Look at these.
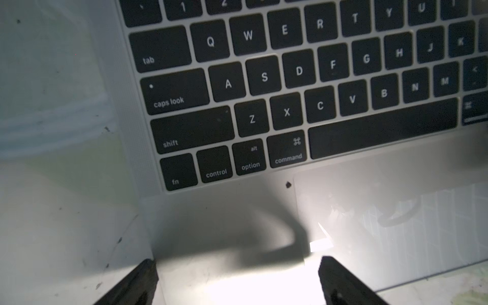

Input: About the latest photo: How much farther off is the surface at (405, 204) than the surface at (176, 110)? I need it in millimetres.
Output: Roughly 21 mm
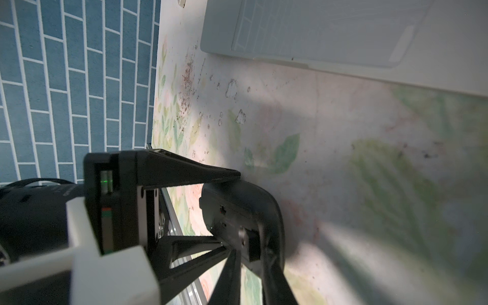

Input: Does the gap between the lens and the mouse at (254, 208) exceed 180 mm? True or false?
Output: False
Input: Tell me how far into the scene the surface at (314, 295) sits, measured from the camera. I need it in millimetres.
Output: Roughly 105 mm
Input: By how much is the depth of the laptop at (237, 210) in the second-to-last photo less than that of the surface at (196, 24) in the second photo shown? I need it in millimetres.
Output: 167 mm
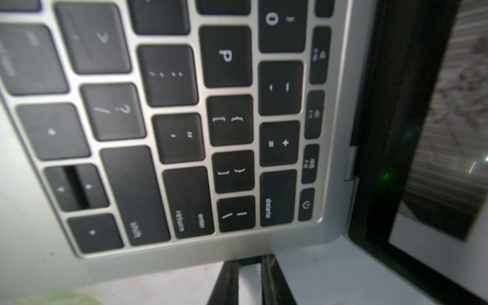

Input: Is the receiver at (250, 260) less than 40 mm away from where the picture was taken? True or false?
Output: False
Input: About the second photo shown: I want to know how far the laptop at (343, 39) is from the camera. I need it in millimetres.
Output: Roughly 89 mm
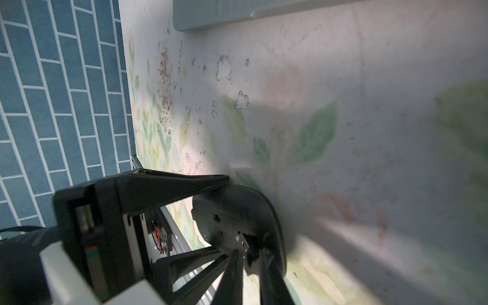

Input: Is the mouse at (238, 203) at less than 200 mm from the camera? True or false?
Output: True
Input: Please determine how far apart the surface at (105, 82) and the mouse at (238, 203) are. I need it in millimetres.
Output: Roughly 634 mm
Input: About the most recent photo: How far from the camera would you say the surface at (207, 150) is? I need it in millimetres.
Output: Roughly 186 mm
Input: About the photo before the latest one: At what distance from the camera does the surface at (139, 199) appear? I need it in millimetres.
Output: Roughly 66 mm
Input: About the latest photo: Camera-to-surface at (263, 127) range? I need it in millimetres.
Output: Roughly 121 mm
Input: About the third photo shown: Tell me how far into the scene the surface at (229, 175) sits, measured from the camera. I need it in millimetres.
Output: Roughly 69 mm
